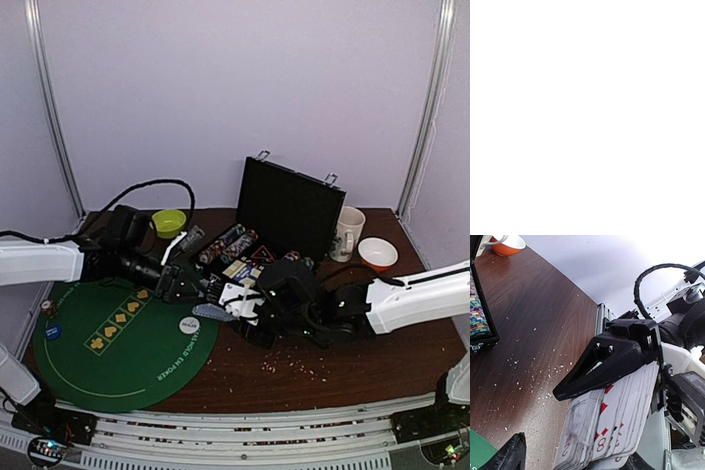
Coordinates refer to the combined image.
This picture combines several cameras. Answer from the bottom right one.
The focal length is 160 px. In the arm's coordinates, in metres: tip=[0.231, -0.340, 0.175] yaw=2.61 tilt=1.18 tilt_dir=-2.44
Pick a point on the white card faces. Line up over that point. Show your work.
White card faces: pixel (619, 411)
Going straight down, the gripper lands at: (496, 446)
Offset right in the picture ~ 0.025 m
Offset up in the picture ~ 0.018 m
Picture right, in the arm's axes = (cos(yaw), sin(yaw)) = (cos(2.61), sin(2.61)) = (-0.862, 0.507)
Picture up, in the arm's axes = (-sin(yaw), cos(yaw)) = (-0.507, -0.862)
Move = offset right * picture right + offset up * picture up = 0.025 * (-0.862, 0.507) + 0.018 * (-0.507, -0.862) = (-0.031, -0.003) m
Target = tip + move = (0.231, -0.340) + (-0.031, -0.003) = (0.200, -0.343) m
Length of the move = sqrt((-0.031)**2 + (-0.003)**2) = 0.031 m
Lined up before the move (within 0.02 m)? 0.031 >= 0.02, so no
